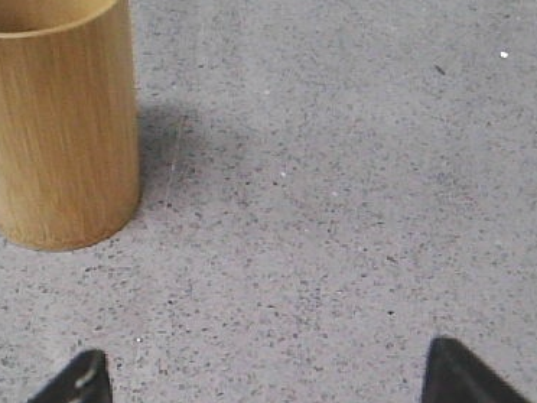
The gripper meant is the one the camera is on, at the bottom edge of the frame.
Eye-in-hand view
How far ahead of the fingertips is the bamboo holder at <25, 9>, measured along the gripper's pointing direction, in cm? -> 24.0 cm.
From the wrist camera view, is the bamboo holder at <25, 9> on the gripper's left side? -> Yes.
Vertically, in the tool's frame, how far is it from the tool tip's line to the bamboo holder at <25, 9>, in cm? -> 3.9 cm up.
